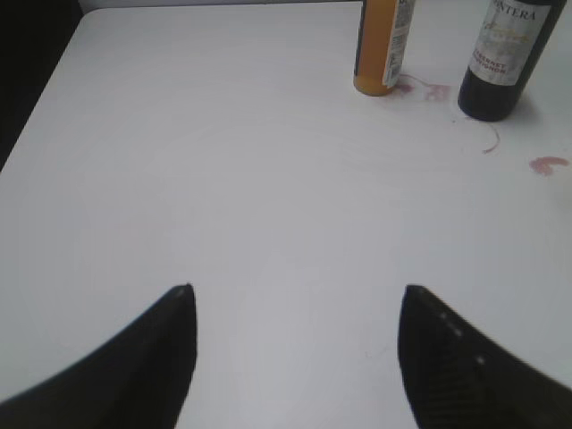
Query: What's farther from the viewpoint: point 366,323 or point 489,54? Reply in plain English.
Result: Point 489,54, it's more distant.
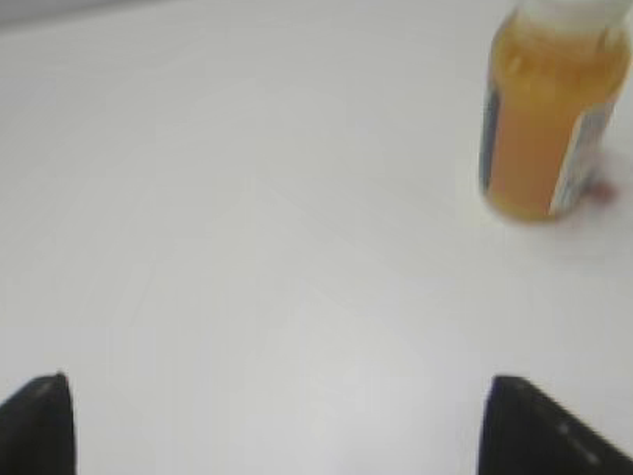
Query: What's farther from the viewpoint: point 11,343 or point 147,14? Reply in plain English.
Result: Point 147,14, it's more distant.
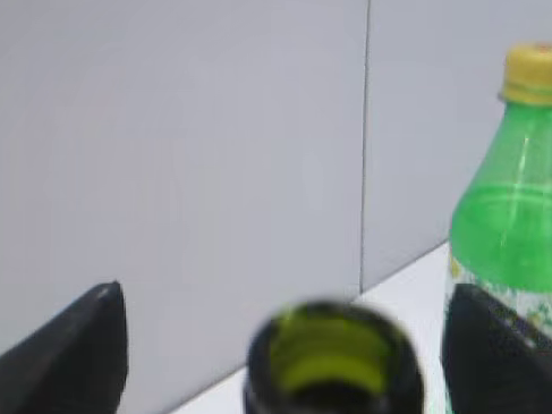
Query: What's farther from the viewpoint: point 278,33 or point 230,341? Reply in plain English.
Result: Point 230,341, it's more distant.
